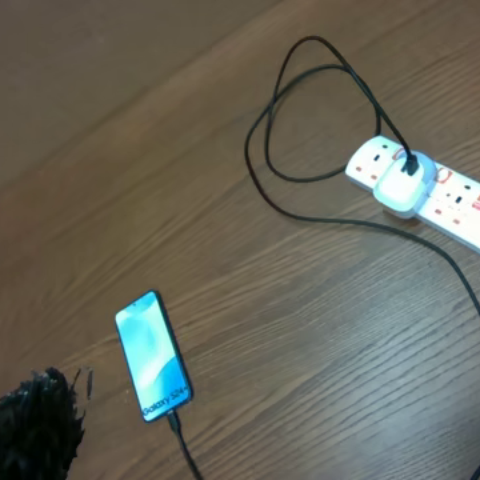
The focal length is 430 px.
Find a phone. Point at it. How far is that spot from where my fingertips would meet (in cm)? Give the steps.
Where the fingertips would meet: at (292, 397), depth ≈ 9.5 cm
Phone: at (154, 358), depth ≈ 56.8 cm
Forward = object depth − fingertip depth = 56.8 − 9.5 = 47.3 cm
Right of the fingertips ≈ -18.3 cm
Down from the fingertips ≈ 12.3 cm
Total distance = √(forward² + right² + down²) = √(47.3² + (-18.3)² + 12.3²) = 52.2 cm
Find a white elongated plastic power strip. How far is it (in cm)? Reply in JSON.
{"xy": [462, 207], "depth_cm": 47.1}
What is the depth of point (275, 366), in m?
0.517
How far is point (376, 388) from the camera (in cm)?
46.9
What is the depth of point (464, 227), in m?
0.463
